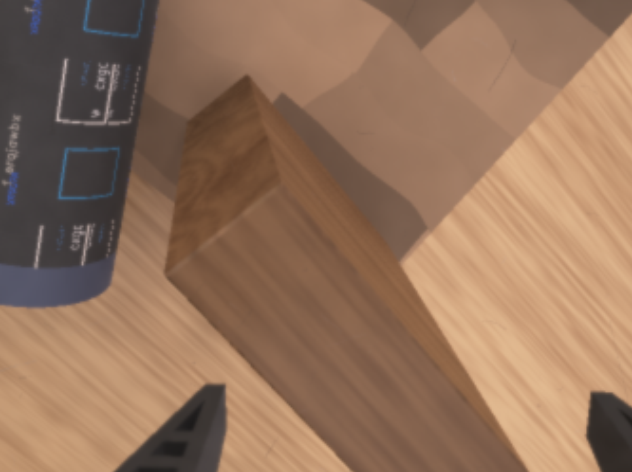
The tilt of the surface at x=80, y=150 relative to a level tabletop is 31°.
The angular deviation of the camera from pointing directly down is 21°.
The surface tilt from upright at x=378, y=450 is 90°.
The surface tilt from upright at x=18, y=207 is 89°.
